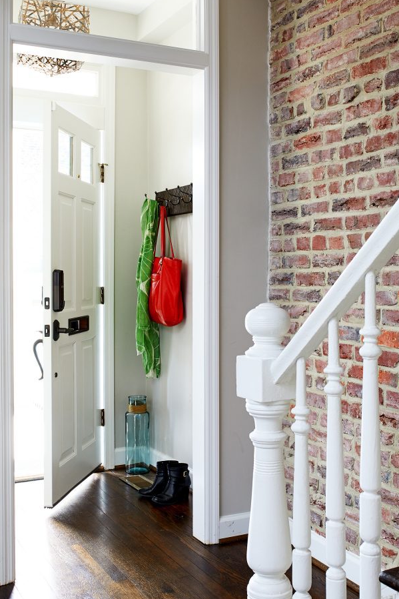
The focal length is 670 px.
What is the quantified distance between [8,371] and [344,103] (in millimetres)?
1734

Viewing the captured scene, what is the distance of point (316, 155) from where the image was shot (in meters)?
2.89

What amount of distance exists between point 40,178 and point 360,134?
303 cm

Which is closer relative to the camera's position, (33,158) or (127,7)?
(127,7)

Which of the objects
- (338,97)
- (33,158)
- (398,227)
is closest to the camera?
(398,227)

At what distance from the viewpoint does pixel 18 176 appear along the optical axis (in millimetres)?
4904

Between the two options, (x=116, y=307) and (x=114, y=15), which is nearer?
(x=114, y=15)

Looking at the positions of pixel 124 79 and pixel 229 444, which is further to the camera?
pixel 124 79

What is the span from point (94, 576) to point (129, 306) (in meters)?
1.92

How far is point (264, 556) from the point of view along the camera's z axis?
157 centimetres

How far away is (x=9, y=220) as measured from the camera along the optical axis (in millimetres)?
2670

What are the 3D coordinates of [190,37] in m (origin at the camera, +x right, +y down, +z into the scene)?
(-0.04, -1.24, 3.14)

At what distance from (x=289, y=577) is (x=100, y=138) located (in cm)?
278

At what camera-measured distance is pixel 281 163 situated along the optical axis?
315 centimetres

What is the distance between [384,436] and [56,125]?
228 cm

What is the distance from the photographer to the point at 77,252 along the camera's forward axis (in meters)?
3.87

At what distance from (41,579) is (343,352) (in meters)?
1.51

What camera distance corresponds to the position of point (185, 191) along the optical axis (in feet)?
12.5

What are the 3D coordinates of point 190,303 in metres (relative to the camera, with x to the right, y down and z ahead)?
(-0.05, 0.02, 3.90)

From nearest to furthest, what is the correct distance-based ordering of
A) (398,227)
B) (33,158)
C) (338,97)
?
1. (398,227)
2. (338,97)
3. (33,158)

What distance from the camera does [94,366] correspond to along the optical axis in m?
4.20

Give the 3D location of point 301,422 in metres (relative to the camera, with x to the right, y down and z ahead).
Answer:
(0.23, 0.27, 1.49)

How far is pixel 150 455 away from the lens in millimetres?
4383
